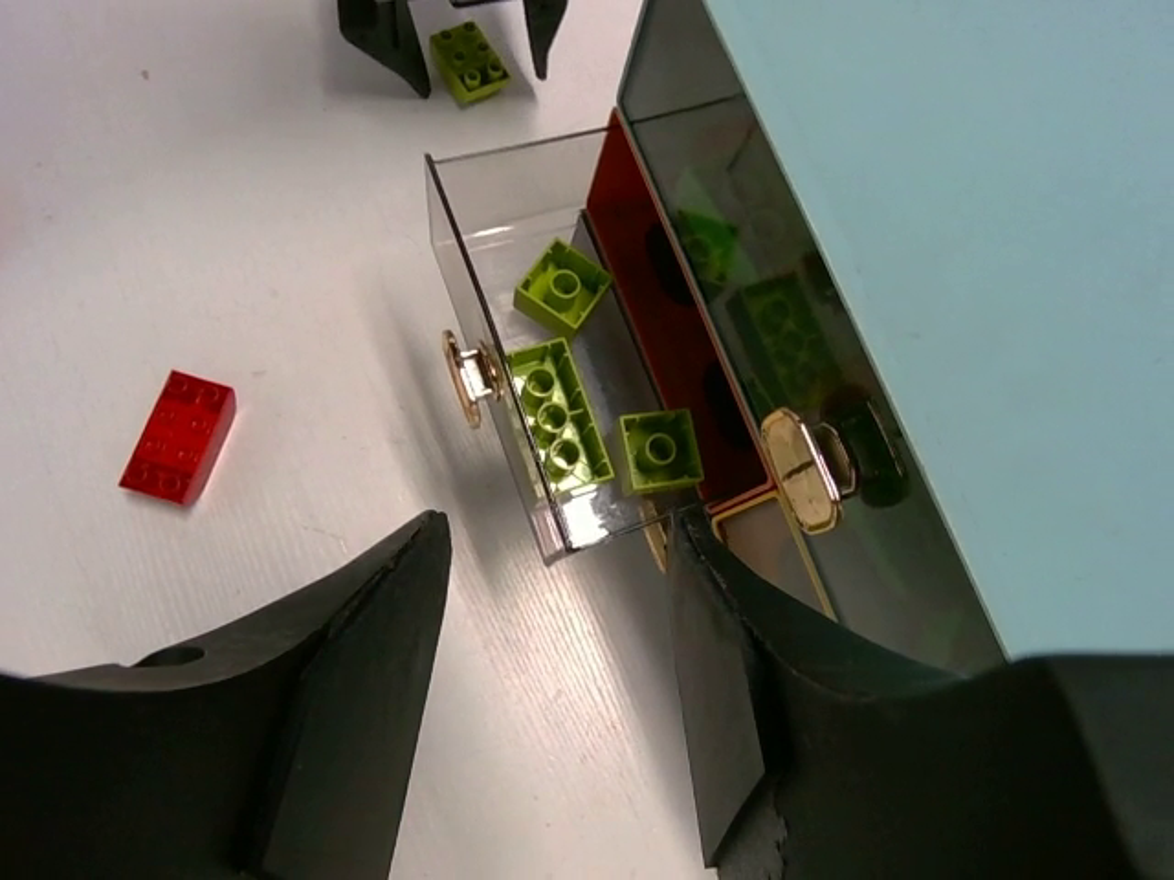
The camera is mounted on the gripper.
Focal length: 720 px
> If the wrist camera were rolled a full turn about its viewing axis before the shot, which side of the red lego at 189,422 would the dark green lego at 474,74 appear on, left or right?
right
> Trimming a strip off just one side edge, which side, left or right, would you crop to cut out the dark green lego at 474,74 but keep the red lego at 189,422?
right
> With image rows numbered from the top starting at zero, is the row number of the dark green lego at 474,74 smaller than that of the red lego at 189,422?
yes
